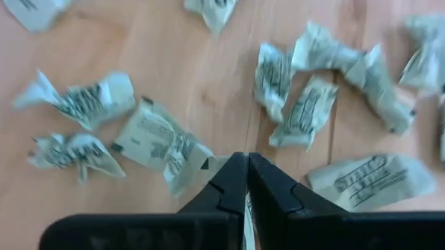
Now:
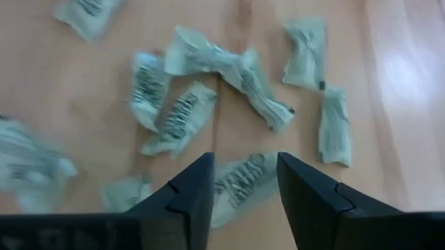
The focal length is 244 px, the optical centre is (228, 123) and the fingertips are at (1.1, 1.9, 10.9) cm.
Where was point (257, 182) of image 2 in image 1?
[379, 184]
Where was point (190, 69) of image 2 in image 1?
[314, 64]
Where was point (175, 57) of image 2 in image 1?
[301, 51]
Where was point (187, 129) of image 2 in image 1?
[312, 124]
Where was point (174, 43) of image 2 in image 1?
[302, 37]
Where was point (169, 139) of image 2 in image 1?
[297, 132]
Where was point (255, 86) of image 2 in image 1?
[380, 84]
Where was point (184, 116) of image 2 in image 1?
[309, 111]
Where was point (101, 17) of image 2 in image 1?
[227, 7]
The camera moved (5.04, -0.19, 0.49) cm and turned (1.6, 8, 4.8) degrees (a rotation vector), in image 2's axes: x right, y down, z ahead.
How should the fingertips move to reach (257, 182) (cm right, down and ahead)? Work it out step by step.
In image 1: (379, 184)
Lens distortion: small
With the camera's turn undone = (379, 184) rotated by (-1.6, -8, -4.8) degrees = (341, 176)
Disparity in x = 341 - 257 = 84 px
Pixels from centre = 341 - 228 = 113 px
Depth = (focal length * move right - pixels from centre * move ahead) / disparity = (244 * 5.04 - 113 * 0.49) / 84 = (1229.76 - 55.37) / 84 = 1174.39 / 84 = 14.0 cm
Right of the camera = (x - centre x) * depth / focal length = (257 - 228) * 14.0 / 244 = 1.7 cm
Down from the camera = (y - centre y) * depth / focal length = (182 - 123) * 14.0 / 244 = 3.4 cm
From the fingertips = (right, down, depth) - fingertips = (1.7, 3.4, 14.0) - (1.1, 1.9, 10.9) = (0.6, 1.5, 3.1) cm
Between the fingers? no
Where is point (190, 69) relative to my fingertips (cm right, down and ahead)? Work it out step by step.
In image 1: (314, 64)
Lens distortion: small
With the camera's turn undone = (314, 64) rotated by (-1.6, -8, -4.8) degrees = (272, 68)
Disparity in x = 272 - 190 = 82 px
Pixels from centre = 272 - 228 = 44 px
Depth = (focal length * move right - pixels from centre * move ahead) / disparity = (244 * 5.04 - 44 * 0.49) / 82 = (1229.76 - 21.56) / 82 = 1208.2 / 82 = 14.7 cm
Right of the camera = (x - centre x) * depth / focal length = (190 - 228) * 14.7 / 244 = -2.3 cm
Down from the camera = (y - centre y) * depth / focal length = (69 - 123) * 14.7 / 244 = -3.3 cm
From the fingertips = (right, down, depth) - fingertips = (-2.3, -3.3, 14.7) - (1.1, 1.9, 10.9) = (-3.4, -5.2, 3.8) cm
Between the fingers? no
